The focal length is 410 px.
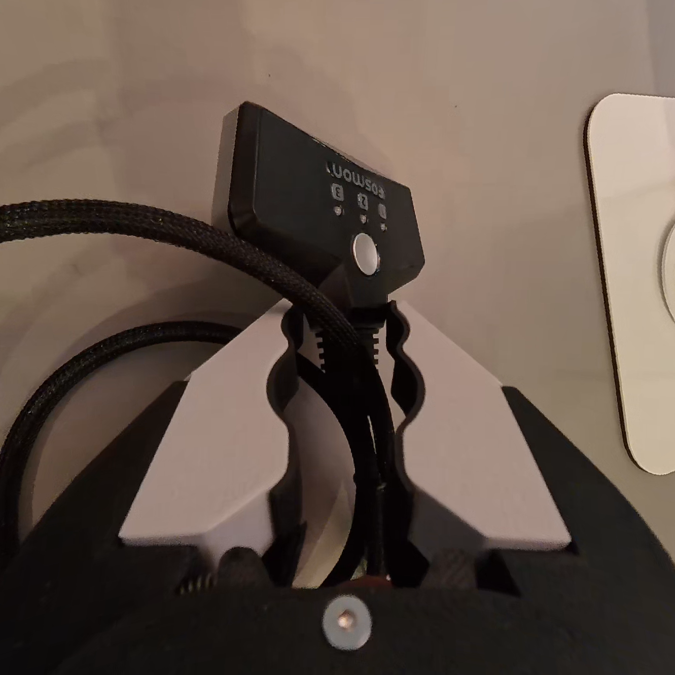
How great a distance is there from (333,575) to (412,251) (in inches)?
5.15

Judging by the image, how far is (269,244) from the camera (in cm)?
11.9

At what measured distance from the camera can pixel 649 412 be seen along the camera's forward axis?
0.238 metres

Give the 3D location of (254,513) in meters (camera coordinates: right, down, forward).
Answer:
(-0.014, 0.029, 0.067)

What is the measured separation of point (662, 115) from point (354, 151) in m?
0.211

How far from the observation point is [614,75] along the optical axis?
242 millimetres

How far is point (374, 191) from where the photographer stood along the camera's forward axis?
156mm

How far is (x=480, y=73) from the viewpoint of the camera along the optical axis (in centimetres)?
20.9

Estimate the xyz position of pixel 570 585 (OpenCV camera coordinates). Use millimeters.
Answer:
(33, 35, 56)

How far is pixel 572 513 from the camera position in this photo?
0.066 m

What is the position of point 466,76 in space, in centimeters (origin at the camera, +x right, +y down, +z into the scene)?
(6.5, -13.2, 20.6)

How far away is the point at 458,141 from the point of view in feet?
0.668

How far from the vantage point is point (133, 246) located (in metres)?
0.153

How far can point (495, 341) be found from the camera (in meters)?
0.207

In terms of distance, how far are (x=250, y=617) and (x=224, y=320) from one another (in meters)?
0.125
